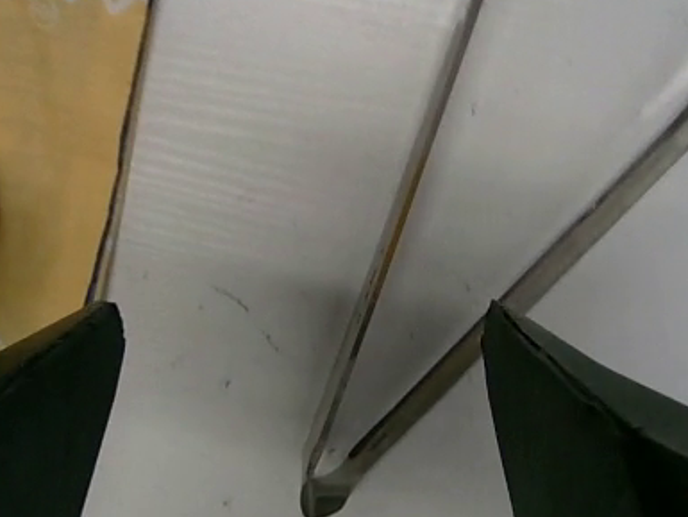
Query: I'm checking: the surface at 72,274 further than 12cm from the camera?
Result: yes
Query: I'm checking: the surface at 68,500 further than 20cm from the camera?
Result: no
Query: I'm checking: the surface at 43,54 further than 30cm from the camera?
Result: no
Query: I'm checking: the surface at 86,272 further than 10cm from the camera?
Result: yes
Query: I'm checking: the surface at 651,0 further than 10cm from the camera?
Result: yes
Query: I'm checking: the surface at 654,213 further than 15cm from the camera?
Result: yes
